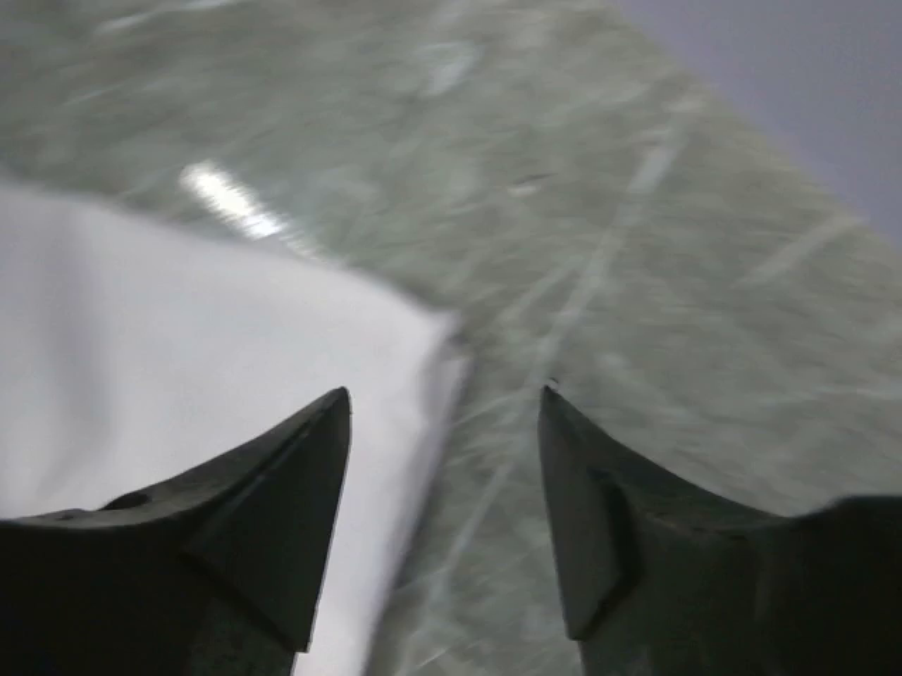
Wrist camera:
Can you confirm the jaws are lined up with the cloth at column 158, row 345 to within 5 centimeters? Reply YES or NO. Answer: NO
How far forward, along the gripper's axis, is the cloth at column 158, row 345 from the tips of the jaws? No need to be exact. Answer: Still 6 centimeters.
